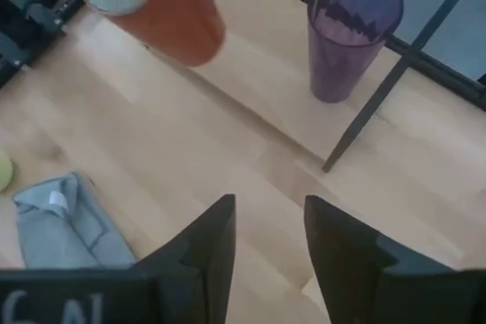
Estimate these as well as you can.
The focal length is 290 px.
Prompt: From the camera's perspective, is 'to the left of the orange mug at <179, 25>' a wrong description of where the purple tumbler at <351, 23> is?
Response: yes

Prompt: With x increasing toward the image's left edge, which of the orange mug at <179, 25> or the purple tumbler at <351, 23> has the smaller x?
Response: the purple tumbler

